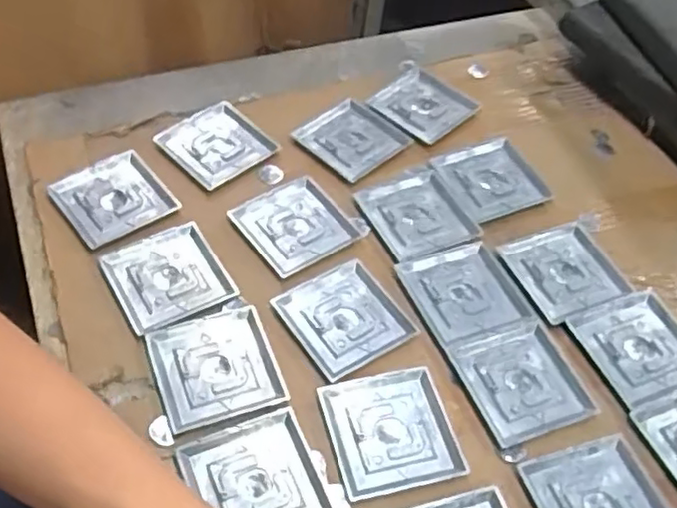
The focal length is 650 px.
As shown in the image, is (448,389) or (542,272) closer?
(448,389)

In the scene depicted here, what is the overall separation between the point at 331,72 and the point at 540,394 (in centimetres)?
41.6

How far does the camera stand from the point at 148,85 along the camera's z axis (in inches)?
27.98

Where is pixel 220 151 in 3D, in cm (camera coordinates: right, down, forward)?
(-11.8, -9.7, 63.8)

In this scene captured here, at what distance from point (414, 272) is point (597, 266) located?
0.544 ft

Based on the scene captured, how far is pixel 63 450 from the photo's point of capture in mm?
303

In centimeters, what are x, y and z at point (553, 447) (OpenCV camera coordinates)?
(15.7, 14.5, 47.6)

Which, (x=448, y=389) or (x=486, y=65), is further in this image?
(x=486, y=65)

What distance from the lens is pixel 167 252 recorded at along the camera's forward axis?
561mm

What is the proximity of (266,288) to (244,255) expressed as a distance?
0.137 ft

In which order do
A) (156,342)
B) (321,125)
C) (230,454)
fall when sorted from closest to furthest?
(230,454), (156,342), (321,125)

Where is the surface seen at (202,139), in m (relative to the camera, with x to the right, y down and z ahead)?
(-0.136, -0.109, 0.645)

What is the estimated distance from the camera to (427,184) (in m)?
0.640

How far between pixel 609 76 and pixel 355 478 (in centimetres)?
54.6

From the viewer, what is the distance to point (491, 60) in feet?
2.537

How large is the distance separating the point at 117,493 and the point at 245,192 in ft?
1.176

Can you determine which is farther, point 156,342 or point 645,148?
point 645,148

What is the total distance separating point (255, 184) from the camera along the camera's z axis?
622 millimetres

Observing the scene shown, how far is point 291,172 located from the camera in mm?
636

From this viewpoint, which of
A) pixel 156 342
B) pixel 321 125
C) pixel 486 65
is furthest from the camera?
pixel 486 65

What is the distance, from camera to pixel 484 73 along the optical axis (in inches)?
29.55

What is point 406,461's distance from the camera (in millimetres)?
455

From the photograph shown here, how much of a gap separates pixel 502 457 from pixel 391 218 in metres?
0.241
